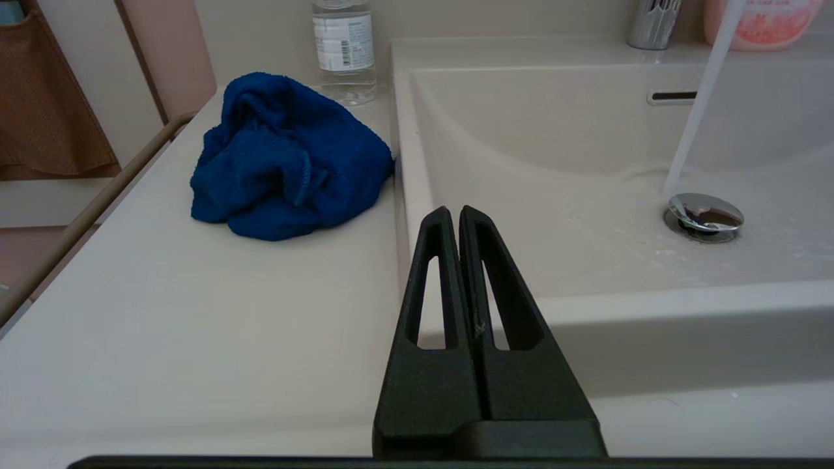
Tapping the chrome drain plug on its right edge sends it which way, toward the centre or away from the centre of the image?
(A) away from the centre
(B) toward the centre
(B)
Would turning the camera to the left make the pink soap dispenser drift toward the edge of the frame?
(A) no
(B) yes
(B)
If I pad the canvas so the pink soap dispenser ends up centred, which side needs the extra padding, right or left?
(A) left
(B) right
(B)
